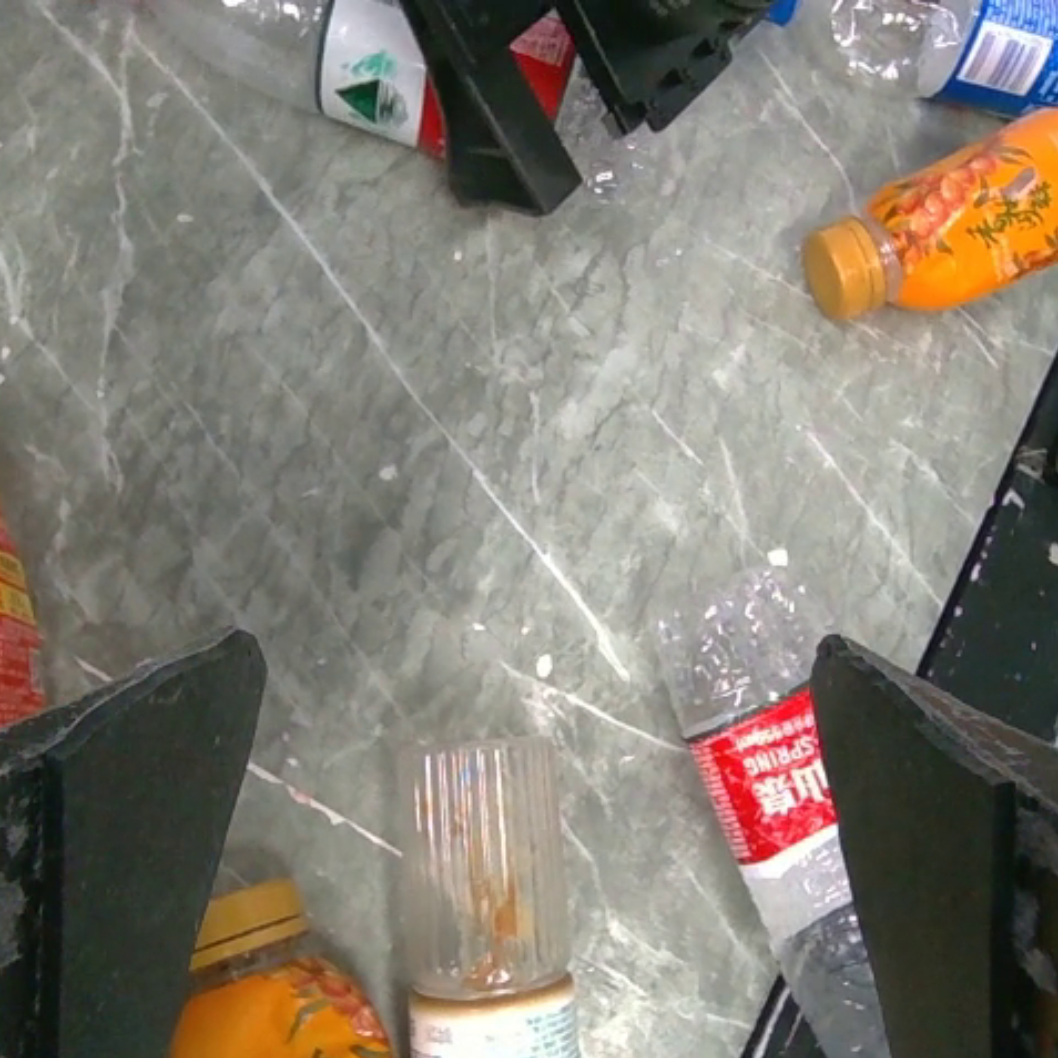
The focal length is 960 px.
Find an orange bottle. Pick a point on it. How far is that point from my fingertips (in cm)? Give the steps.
Where the fingertips would meet: pixel (532, 651), depth ≈ 14.9 cm
Orange bottle: pixel (1001, 209), depth ≈ 37.6 cm
Forward = object depth - fingertip depth = 37.6 - 14.9 = 22.7 cm
Right of the fingertips ≈ 17.6 cm
Down from the fingertips ≈ -14.7 cm
Total distance = sqrt(forward^2 + right^2 + down^2) = sqrt(22.7^2 + 17.6^2 + (-14.7)^2) = 32.3 cm
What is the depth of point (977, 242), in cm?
38.2
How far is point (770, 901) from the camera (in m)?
0.319
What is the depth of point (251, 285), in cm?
37.5
